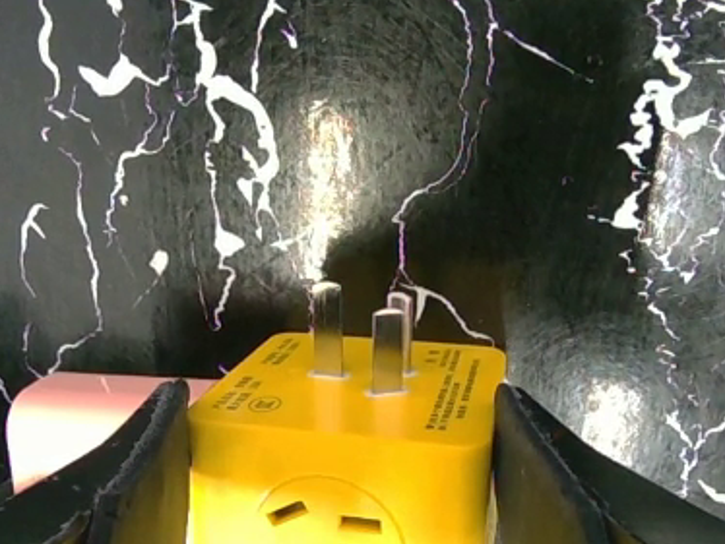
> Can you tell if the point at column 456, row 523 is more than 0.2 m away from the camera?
No
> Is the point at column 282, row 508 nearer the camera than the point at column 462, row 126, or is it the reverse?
The point at column 282, row 508
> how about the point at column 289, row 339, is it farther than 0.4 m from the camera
No
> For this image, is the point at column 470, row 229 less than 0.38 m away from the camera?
Yes
